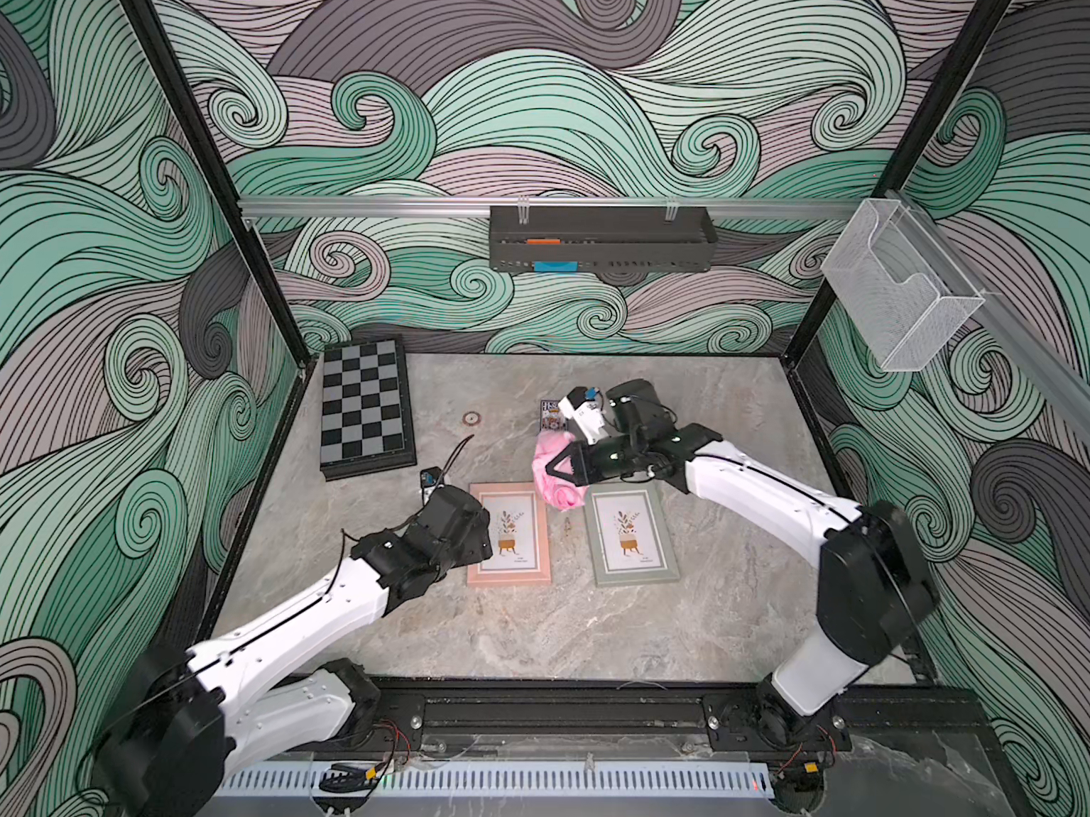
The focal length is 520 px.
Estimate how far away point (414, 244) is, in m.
1.062
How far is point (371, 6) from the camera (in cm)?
75.1
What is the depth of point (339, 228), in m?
1.026
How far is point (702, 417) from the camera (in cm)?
112.1
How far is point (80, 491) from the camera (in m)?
0.650
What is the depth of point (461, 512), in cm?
63.9
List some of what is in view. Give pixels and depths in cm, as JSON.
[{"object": "black white chessboard", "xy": [366, 419], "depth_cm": 107.0}]
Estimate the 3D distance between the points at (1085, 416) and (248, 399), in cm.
129.7
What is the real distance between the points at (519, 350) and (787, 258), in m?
0.619
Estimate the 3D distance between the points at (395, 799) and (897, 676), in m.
0.760
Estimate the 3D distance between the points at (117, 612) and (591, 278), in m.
1.000
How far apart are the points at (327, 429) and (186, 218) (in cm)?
44.3
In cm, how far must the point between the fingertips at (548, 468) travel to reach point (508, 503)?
17.7
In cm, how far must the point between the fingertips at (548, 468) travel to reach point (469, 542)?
18.1
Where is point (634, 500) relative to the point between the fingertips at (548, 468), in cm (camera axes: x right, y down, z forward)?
16.7, 7.8, 12.5
